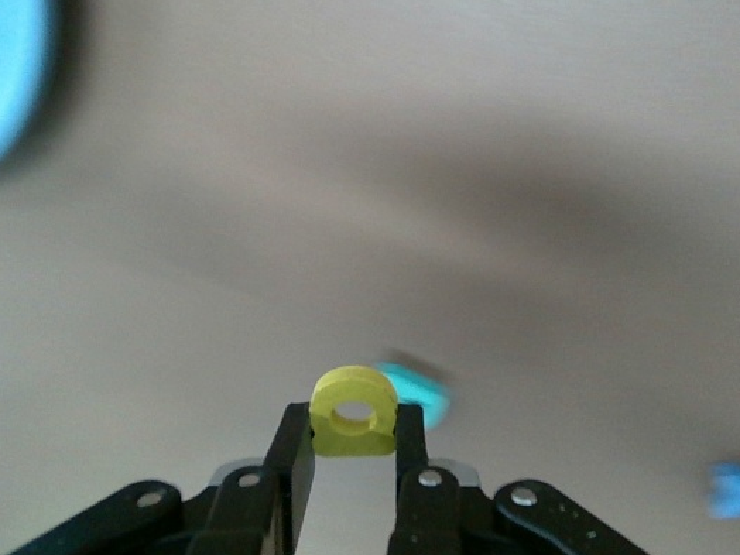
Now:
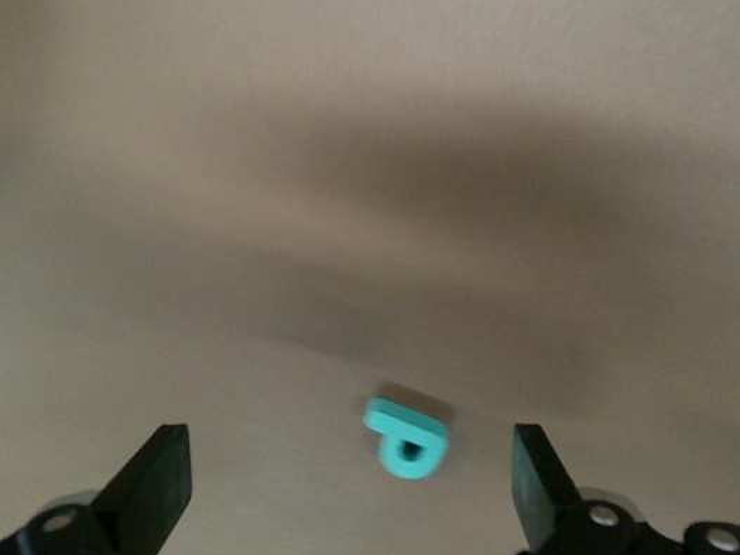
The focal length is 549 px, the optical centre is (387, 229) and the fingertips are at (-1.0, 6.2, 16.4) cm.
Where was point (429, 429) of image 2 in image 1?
[431, 389]
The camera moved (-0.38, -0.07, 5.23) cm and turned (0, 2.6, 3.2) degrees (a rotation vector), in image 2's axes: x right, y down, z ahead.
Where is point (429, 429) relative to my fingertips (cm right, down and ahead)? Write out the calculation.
In image 1: (431, 389)
Lens distortion: small
Corrected for the turn = (431, 389) rotated by (0, -2.6, -3.2) degrees = (415, 387)
Parallax in y = 387 - 429 = -42 px
Pixels from centre = 387 - 229 = 158 px
Depth = (focal length × move down - pixels from centre × move ahead) / parallax = (549 × (-0.07) - 158 × 5.23) / (-42) = (-38.43 - 826.34) / (-42) = -864.77 / (-42) = 20.6 cm
Right of the camera = (x - centre x) × depth / focal length = (429 - 387) × 20.6 / 549 = 1.6 cm
Down from the camera = (y - centre y) × depth / focal length = (429 - 229) × 20.6 / 549 = 7.5 cm
Offset = (right, down, depth) - fingertips = (1.6, 7.5, 20.6) - (-1.0, 6.2, 16.4) = (2.6, 1.3, 4.2) cm
Would closing now pinch that exact spot? no
